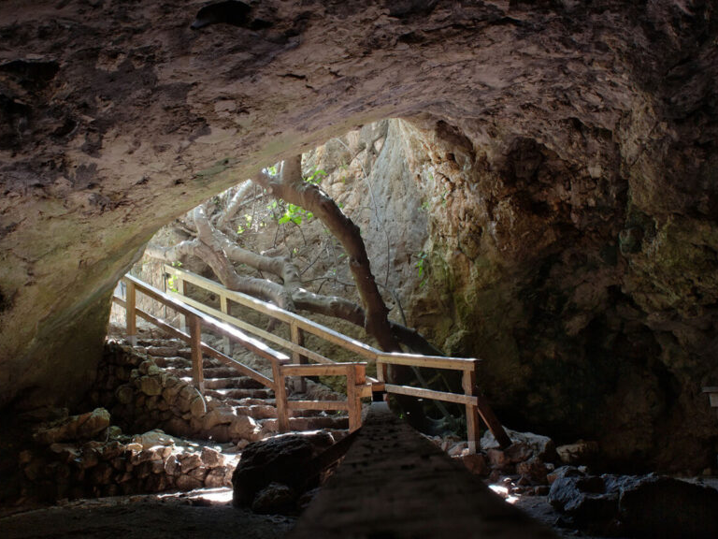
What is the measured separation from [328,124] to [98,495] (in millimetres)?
3747

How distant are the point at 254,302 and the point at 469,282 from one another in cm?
305

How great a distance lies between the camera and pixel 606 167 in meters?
5.11

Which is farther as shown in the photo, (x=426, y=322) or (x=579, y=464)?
(x=426, y=322)

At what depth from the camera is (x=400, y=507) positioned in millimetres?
1018

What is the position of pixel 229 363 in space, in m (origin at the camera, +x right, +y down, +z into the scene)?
(-1.55, 1.12, 6.60)

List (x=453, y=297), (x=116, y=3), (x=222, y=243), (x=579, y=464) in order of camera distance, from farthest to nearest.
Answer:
(x=222, y=243) > (x=453, y=297) > (x=579, y=464) > (x=116, y=3)

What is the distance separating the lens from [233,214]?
35.5 ft

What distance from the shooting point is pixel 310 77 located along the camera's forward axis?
300 cm

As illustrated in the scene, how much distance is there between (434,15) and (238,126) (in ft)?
4.26

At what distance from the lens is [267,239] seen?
1122 cm

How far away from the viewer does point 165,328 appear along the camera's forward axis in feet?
23.8

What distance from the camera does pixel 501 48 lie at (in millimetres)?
3294

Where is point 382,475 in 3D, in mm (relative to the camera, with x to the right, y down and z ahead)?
(54, 481, 1313)

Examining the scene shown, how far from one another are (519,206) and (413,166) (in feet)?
6.92

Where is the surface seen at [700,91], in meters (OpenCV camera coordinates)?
(2.07, -1.08, 3.55)

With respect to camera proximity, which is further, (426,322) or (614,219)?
(426,322)

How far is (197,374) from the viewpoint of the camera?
6409mm

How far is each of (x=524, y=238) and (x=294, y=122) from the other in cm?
369

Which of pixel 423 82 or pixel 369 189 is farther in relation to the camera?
pixel 369 189

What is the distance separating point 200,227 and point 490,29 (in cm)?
733

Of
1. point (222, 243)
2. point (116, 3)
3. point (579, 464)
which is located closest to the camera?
point (116, 3)

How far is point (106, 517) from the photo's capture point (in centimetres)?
378
